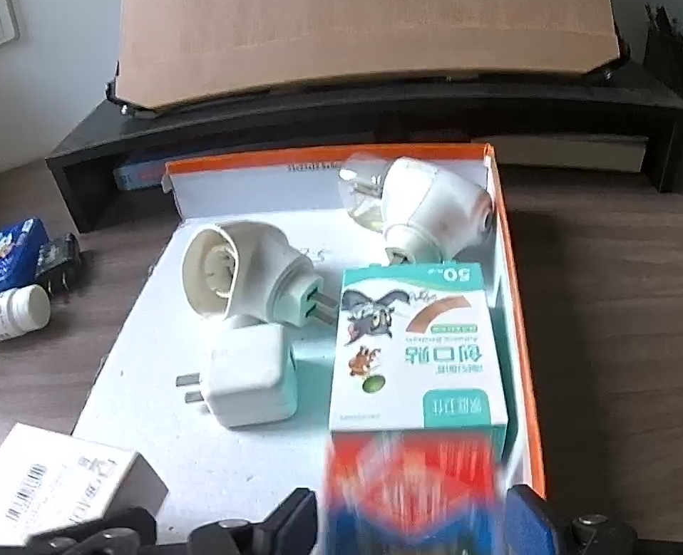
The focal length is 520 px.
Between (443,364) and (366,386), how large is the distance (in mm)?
33

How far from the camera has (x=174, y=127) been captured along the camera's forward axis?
1.153 ft

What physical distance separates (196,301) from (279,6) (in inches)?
9.23

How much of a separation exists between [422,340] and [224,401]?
0.294ft

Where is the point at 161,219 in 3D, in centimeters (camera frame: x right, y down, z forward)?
(-14.1, -4.9, 40.1)

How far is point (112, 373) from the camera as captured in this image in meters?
0.279

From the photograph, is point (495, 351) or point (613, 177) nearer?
point (495, 351)

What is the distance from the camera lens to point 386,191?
29.8 cm

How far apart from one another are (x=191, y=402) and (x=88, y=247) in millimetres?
207

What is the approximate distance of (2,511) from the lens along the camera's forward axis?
148 mm

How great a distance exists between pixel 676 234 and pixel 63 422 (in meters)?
0.401

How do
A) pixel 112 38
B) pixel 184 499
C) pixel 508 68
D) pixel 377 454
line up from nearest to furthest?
pixel 377 454, pixel 184 499, pixel 508 68, pixel 112 38

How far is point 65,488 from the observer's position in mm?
152

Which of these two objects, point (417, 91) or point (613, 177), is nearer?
point (417, 91)

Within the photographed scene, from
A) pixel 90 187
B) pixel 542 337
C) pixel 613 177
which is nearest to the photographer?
pixel 542 337

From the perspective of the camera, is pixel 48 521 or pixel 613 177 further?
pixel 613 177

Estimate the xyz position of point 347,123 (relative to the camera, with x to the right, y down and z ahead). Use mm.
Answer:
(2, -106, 358)

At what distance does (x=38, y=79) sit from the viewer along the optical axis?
20.93 inches

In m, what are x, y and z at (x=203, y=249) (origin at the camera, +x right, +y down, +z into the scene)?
(-0.071, -0.016, 0.270)

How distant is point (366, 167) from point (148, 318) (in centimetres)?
15.8

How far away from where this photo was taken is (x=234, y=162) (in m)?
0.355

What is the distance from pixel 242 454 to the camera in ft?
0.741

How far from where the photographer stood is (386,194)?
0.977ft
